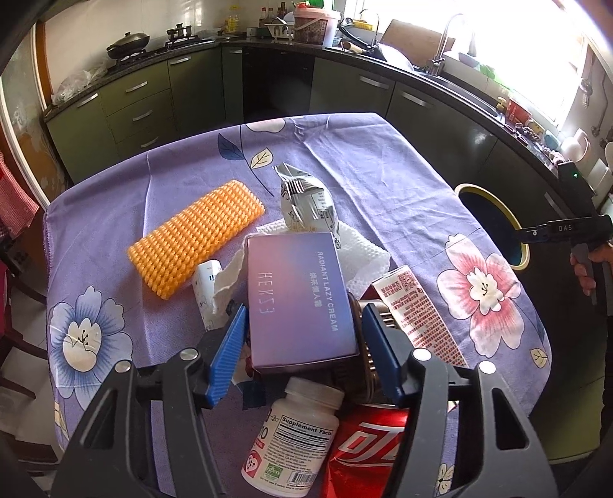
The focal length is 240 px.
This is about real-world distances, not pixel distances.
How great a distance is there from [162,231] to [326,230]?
0.503ft

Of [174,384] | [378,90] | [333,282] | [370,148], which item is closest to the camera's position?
[174,384]

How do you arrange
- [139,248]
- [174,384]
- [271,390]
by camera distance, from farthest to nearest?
[139,248] > [271,390] > [174,384]

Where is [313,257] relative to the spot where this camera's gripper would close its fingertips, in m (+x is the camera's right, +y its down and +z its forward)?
(0.006, -0.031, 0.001)

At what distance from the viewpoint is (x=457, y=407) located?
148mm

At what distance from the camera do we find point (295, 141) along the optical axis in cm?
33.9

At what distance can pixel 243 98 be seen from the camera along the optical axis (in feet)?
4.24

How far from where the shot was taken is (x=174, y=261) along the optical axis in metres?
0.18

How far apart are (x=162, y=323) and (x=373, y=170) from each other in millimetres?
325

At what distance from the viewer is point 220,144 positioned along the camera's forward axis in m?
0.31

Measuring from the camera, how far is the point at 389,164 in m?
0.34

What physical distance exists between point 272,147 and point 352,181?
0.13 metres

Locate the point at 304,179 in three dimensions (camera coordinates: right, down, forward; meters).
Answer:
(0.000, -0.051, 0.163)

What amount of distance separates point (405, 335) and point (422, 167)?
345 mm

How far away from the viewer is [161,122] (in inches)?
47.84

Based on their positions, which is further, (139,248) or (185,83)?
(185,83)

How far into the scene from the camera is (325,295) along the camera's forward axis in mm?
119

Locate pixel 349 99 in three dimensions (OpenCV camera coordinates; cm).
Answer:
(18.7, -62.6, 82.1)

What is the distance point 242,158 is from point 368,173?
0.593 feet

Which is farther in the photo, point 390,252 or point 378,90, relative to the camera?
point 378,90

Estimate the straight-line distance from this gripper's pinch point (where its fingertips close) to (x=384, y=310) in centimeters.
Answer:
5.5

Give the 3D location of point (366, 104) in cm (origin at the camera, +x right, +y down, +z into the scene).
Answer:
(24.7, -58.0, 78.1)

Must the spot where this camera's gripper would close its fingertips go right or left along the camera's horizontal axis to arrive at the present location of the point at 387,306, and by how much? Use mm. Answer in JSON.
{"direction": "right", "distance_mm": 56}

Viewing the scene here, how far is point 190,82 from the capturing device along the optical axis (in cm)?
115.5

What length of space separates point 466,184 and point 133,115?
67.91 inches

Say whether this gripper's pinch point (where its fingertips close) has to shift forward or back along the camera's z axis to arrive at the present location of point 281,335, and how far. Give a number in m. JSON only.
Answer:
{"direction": "back", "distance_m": 0.023}

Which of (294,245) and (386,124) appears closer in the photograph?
(294,245)
